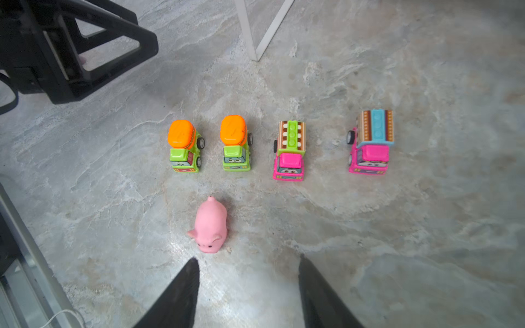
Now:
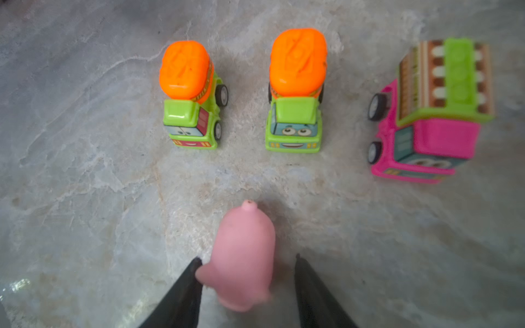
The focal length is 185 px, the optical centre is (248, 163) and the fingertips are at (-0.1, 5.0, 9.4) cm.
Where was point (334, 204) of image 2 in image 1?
[258, 196]
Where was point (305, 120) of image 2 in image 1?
[236, 155]
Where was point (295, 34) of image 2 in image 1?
[230, 118]
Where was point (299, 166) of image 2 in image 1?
[242, 178]
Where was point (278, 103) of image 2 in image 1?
[225, 148]
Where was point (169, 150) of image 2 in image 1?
[171, 174]
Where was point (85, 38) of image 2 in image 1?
[116, 109]
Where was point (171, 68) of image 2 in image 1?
[174, 133]
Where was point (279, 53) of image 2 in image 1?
[223, 126]
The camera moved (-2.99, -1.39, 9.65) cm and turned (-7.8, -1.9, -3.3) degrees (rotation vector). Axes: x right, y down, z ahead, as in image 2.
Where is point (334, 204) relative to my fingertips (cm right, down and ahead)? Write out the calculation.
In image 1: (258, 196)
Lens distortion: small
Without the rotation = (258, 196) rotated by (7.8, 1.9, 3.3) degrees = (263, 171)
Parallax in x = 263 − 334 = -71 px
Pixels from centre = 263 − 248 = 15 px
Depth = (focal length × move right − pixels from centre × move ahead) / parallax = (185 × (-2.99) − 15 × 9.65) / (-71) = (-553.15 − 144.75) / (-71) = -697.9 / (-71) = 9.8 cm
Right of the camera = (x − centre x) × depth / focal length = (334 − 248) × 9.8 / 185 = 4.6 cm
Down from the camera = (y − centre y) × depth / focal length = (204 − 163) × 9.8 / 185 = 2.2 cm
From the fingertips = (right, down, depth) − fingertips = (4.6, 2.2, 9.8) − (-0.1, 5.0, 9.4) = (4.7, -2.8, 0.4) cm
If I closed now, would that point be between the fingertips? no
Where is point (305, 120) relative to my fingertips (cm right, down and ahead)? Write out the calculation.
In image 1: (236, 155)
Lens distortion: small
Without the rotation = (236, 155) rotated by (7.8, 1.9, 3.3) degrees = (243, 129)
Parallax in x = 243 − 305 = -62 px
Pixels from centre = 243 − 248 = -5 px
Depth = (focal length × move right − pixels from centre × move ahead) / parallax = (185 × (-2.99) − (-5) × 9.65) / (-62) = (-553.15 − (-48.25)) / (-62) = -504.9 / (-62) = 8.1 cm
Right of the camera = (x − centre x) × depth / focal length = (305 − 248) × 8.1 / 185 = 2.5 cm
Down from the camera = (y − centre y) × depth / focal length = (120 − 163) × 8.1 / 185 = -1.9 cm
From the fingertips = (right, down, depth) − fingertips = (2.5, -1.9, 8.1) − (-0.1, 5.0, 9.4) = (2.6, -6.9, -1.3) cm
If I closed now, would that point be between the fingertips? no
